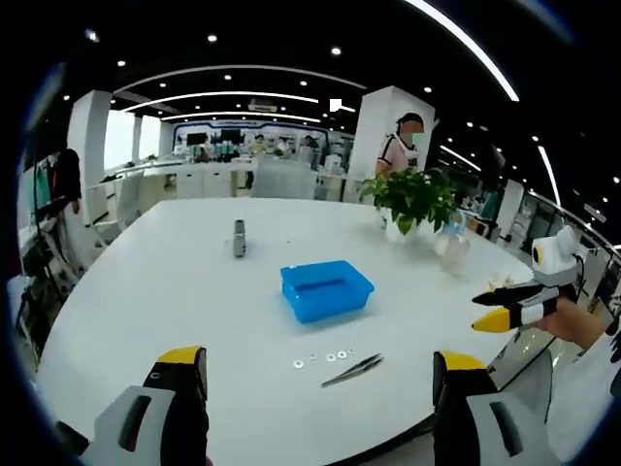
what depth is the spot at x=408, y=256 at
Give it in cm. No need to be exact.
About 71 cm.

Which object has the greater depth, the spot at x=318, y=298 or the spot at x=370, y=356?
The spot at x=318, y=298.

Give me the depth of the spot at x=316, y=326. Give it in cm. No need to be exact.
About 36 cm.

